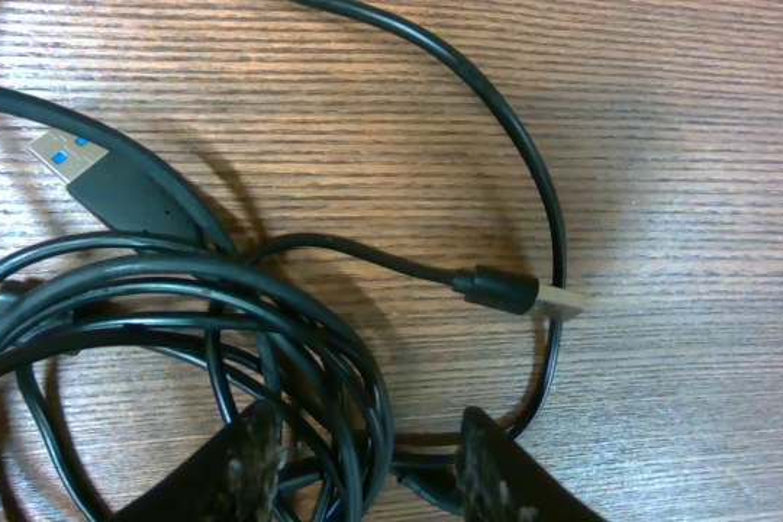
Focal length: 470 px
Query: To slide the blue-tongued USB plug near (90, 161) toward the small silvery plug near (547, 296), which way do I push it, left or right, from the camera's view? Return JSON.
Result: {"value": "right"}
Query: If this photo were rotated 90 degrees clockwise, would the small silvery plug near (547, 296) be below or above the blue-tongued USB plug near (90, 161)? Return JSON.
Result: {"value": "below"}
